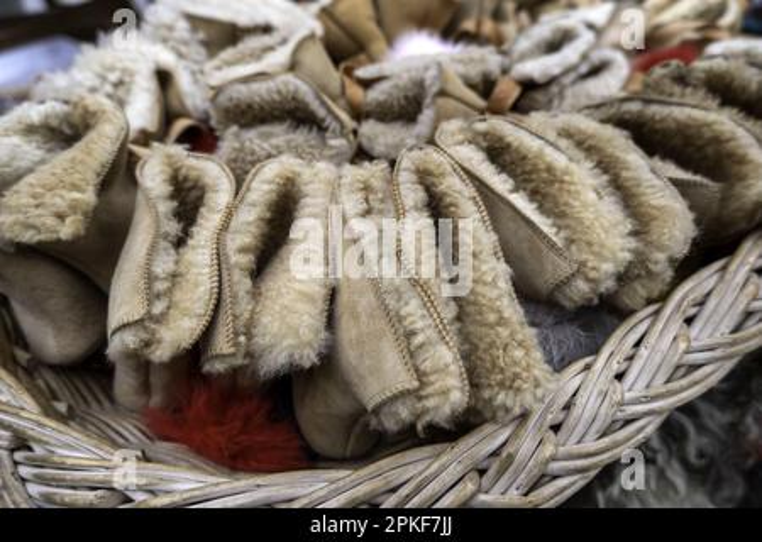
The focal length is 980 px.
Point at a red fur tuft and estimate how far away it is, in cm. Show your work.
Pixel: (232, 429)
Edge pixels: (146, 410), (305, 449)
Span in the image = √((305 − 146)² + (449 − 410)²) = 164 px
True span ≈ 9.8 cm
Distance = focal length × true span / span in the image = 980 × 9.8 / 164 = 58.6 cm
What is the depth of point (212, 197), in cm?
57.7
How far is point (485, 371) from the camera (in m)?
0.53
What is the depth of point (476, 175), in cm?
56.9
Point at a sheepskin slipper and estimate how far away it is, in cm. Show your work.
Pixel: (381, 339)
Edge pixels: (364, 451), (381, 163)
Span in the image = √((381 − 364)² + (451 − 163)²) = 289 px
True span ≈ 15.5 cm
Distance = focal length × true span / span in the image = 980 × 15.5 / 289 = 52.6 cm
